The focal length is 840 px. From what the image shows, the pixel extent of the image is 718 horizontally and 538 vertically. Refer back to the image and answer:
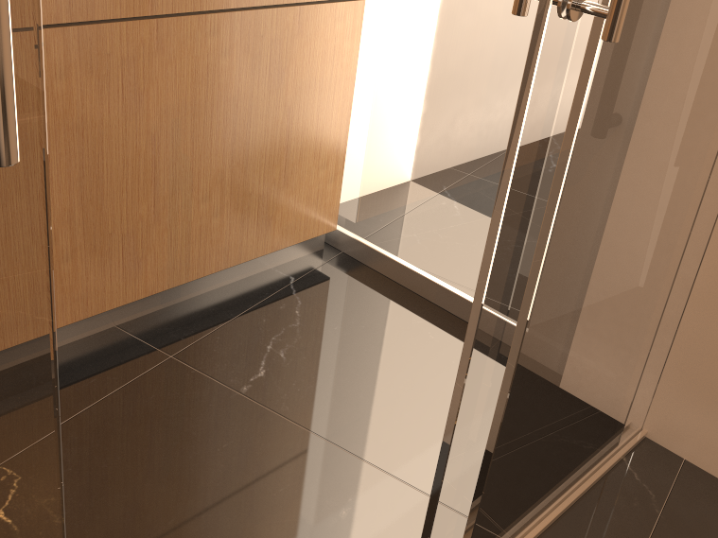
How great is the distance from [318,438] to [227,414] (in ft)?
0.82

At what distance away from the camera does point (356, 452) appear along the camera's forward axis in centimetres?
217

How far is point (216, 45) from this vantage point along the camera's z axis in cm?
228

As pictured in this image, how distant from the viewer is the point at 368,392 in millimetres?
2396

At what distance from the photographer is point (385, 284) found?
2.95m

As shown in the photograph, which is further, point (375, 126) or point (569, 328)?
point (375, 126)

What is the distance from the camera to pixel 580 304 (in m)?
1.61

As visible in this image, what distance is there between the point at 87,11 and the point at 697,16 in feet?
4.40

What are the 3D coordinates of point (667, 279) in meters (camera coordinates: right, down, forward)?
(0.71, 0.02, 1.96)

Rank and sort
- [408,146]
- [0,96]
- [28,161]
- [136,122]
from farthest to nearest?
[408,146], [136,122], [28,161], [0,96]

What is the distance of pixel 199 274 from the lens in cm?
261

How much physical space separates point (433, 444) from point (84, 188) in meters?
1.13

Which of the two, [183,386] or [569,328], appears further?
[183,386]

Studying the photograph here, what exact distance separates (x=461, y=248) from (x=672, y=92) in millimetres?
1277

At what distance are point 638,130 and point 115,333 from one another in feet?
5.39

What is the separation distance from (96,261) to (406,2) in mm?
1230

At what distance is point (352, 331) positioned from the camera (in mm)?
2661

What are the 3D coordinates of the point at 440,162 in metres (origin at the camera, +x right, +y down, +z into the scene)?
(0.26, -0.34, 2.69)

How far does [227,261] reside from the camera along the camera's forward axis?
268 centimetres

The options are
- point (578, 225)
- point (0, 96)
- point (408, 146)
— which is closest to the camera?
point (0, 96)

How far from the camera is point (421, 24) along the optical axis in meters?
2.59

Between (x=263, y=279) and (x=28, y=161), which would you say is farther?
(x=263, y=279)

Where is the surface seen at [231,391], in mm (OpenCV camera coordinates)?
(-352, 338, 2320)
